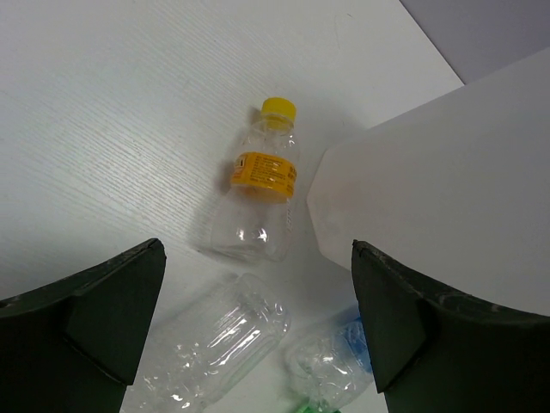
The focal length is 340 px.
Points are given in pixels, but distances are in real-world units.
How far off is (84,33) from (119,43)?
0.025 meters

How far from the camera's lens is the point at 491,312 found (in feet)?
0.231

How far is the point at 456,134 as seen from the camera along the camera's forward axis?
0.207 metres

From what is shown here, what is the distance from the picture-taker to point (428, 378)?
0.078 metres

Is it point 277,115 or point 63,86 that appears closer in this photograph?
point 63,86

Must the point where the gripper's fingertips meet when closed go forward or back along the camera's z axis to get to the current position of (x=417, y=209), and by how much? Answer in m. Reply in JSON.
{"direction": "forward", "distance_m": 0.073}

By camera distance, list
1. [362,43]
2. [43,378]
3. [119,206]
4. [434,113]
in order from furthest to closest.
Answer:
[362,43] > [119,206] > [434,113] > [43,378]

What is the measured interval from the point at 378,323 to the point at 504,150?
0.129 m

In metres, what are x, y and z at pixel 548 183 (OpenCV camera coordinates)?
(0.131, -0.012, 0.156)

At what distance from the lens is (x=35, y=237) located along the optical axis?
0.785ft

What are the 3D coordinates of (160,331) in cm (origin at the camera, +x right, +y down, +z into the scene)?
(-9.0, 10.2, 28.0)

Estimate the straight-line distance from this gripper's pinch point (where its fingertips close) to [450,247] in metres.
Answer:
0.129

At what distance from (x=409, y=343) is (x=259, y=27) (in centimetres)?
32.8

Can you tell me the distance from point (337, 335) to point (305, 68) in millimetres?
291

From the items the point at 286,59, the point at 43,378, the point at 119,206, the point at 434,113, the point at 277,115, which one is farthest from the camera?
the point at 286,59

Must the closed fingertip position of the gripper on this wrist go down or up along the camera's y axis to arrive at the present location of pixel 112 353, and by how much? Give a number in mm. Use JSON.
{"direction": "down", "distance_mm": 26}

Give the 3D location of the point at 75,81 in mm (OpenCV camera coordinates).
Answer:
(-146, -97, 253)

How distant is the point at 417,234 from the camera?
224 millimetres

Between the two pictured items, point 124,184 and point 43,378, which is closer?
point 43,378

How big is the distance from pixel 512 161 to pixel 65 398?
8.24 inches

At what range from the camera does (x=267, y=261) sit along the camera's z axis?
13.09 inches

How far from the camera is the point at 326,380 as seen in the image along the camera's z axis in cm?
32.8

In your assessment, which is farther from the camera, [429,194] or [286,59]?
[286,59]

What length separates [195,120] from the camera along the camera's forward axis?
299 mm

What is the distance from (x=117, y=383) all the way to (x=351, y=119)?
0.355 metres

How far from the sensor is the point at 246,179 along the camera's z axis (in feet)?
0.900

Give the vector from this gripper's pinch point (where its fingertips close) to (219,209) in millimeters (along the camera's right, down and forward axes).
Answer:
(-39, -17, 156)
